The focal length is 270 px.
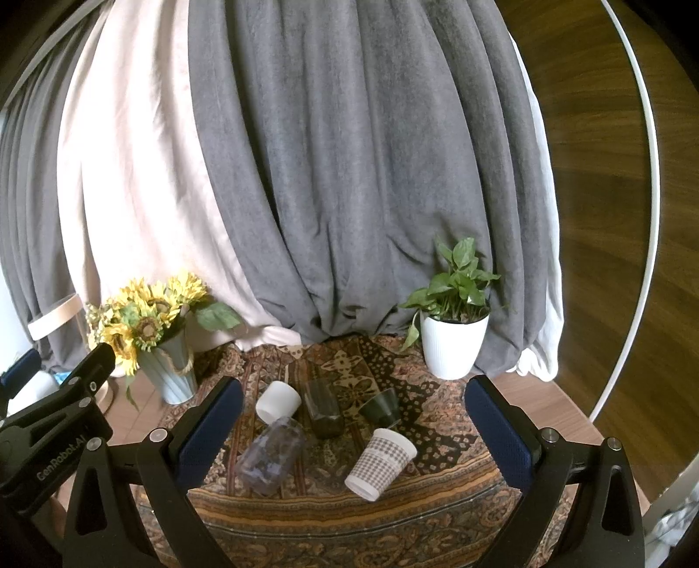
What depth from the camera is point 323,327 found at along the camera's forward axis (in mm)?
625

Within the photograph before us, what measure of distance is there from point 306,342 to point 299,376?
9.7cm

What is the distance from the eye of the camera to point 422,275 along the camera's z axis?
63.1 centimetres

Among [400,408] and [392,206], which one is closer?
[400,408]

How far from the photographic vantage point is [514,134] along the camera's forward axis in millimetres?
345

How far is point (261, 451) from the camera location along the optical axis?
32.7 cm

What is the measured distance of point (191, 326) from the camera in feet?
1.816

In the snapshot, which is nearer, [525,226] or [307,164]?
[525,226]

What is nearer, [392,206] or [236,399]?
[236,399]

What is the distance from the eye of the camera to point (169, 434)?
0.063 metres

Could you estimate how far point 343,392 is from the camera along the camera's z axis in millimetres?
530

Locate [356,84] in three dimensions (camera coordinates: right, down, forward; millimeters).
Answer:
(7, -372, 355)

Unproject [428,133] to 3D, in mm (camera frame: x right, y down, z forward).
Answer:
(135, -295, 400)

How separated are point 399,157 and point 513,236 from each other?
0.886 feet

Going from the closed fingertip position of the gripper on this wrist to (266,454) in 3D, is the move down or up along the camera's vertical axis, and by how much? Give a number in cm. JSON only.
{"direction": "down", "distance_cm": 18.2}

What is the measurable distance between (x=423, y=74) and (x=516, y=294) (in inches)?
17.04

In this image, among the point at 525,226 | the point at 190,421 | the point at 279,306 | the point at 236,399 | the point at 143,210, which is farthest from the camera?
the point at 279,306

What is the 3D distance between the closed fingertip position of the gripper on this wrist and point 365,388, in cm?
43.4

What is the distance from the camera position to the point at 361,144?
1.328 ft

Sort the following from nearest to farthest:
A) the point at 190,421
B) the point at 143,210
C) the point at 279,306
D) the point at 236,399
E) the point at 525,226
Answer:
the point at 190,421, the point at 236,399, the point at 525,226, the point at 143,210, the point at 279,306

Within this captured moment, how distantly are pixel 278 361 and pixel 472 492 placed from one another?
1.689ft

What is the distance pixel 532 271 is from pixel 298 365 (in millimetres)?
544

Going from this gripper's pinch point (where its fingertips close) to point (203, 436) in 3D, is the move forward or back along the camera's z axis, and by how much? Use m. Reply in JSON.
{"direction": "back", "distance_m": 0.058}

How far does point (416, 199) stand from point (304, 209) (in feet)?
0.721

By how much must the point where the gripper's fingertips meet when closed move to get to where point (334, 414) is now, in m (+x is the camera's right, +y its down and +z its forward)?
(-0.030, 0.144, 0.271)

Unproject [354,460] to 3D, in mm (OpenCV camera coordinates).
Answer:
(3, 254, 375)

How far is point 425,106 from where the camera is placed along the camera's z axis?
0.373m
